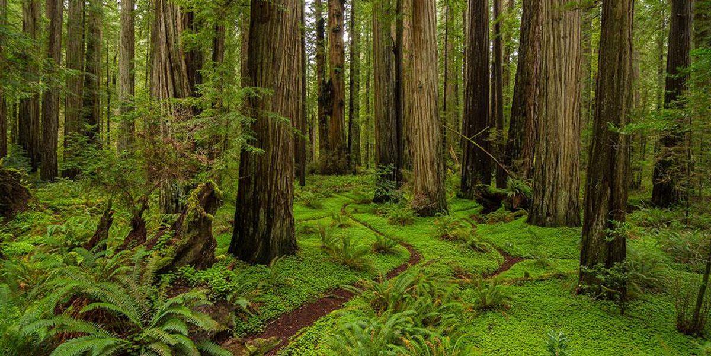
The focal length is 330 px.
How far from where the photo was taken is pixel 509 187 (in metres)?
8.44

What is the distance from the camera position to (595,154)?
3.80 metres

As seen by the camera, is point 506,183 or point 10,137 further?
point 10,137

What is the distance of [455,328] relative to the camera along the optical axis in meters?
3.44

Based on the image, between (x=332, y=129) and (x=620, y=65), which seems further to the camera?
(x=332, y=129)

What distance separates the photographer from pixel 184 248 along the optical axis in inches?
154

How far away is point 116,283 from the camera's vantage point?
314cm

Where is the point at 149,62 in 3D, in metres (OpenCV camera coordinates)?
(-8.21, -4.60, 13.00)

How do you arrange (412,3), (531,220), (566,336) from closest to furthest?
(566,336)
(531,220)
(412,3)

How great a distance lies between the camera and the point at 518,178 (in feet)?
28.3

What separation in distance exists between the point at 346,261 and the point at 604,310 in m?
3.38

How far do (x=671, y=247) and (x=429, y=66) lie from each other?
5844 mm

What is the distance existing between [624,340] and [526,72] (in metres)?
6.95

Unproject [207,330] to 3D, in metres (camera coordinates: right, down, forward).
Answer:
(-1.34, 1.37, 2.95)

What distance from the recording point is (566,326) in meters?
3.38

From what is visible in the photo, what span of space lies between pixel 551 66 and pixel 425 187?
3.80m

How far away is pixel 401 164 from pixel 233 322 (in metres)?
8.39

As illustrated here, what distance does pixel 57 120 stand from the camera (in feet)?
39.1

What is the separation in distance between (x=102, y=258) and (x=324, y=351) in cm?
274

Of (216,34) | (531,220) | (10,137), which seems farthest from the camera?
(10,137)

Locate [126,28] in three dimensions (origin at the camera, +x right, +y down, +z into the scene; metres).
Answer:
(-7.72, -5.03, 11.03)

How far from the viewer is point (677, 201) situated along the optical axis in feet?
30.9
